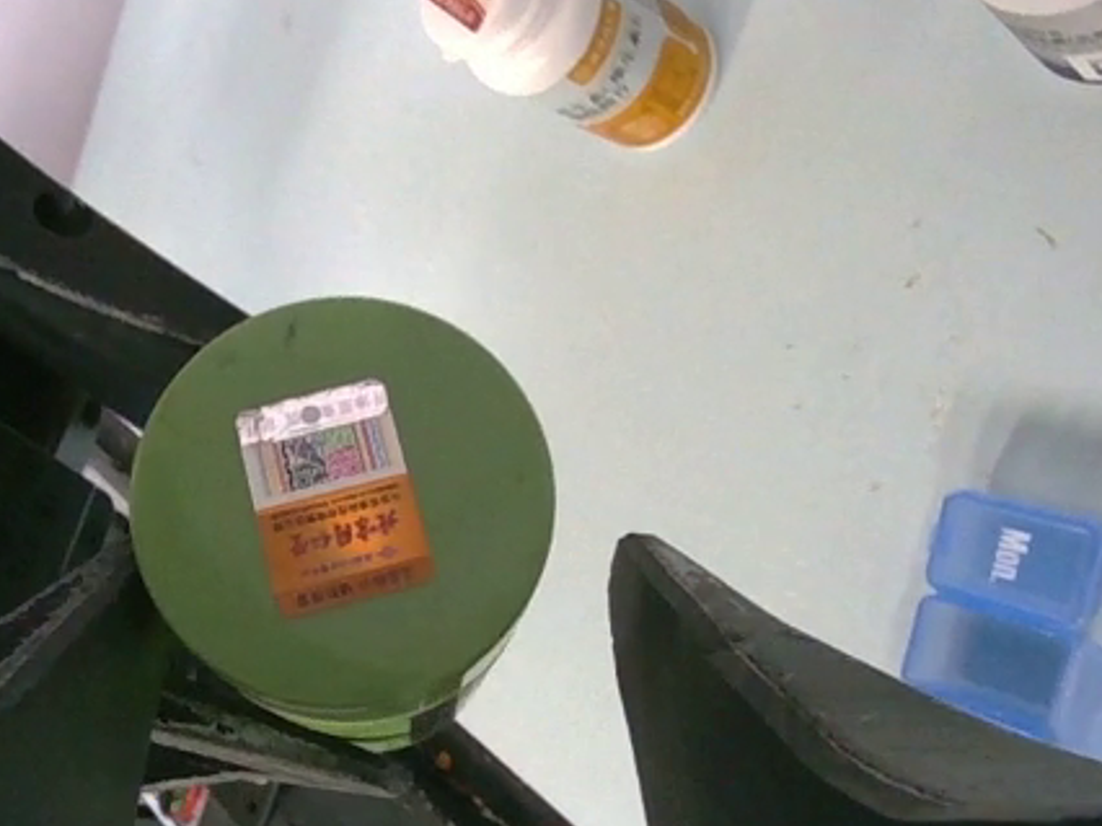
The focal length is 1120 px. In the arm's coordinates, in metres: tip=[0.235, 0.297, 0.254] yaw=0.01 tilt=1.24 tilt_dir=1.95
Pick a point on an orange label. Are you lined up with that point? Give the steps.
Orange label: pixel (340, 537)
Spot straight below the gripper: (973, 600)
Offset right in the picture ~ 0.015 m (as if seen from straight overhead; perspective puts the point's pixel left of the landing spot)
Offset up in the picture ~ 0.001 m
Picture right, in the arm's axes = (cos(yaw), sin(yaw)) = (cos(0.01), sin(0.01)) = (1.000, 0.010)
Picture up, in the arm's axes = (-sin(yaw), cos(yaw)) = (-0.010, 1.000)
Move = offset right * picture right + offset up * picture up = 0.015 * (1.000, 0.010) + 0.001 * (-0.010, 1.000) = (0.015, 0.001) m
Goal = tip + move = (0.235, 0.297) + (0.015, 0.001) = (0.250, 0.298) m
Distance to move = sqrt(0.015**2 + 0.001**2) = 0.015 m
Lined up (within 0.02 m)? 0.015 < 0.02, so yes
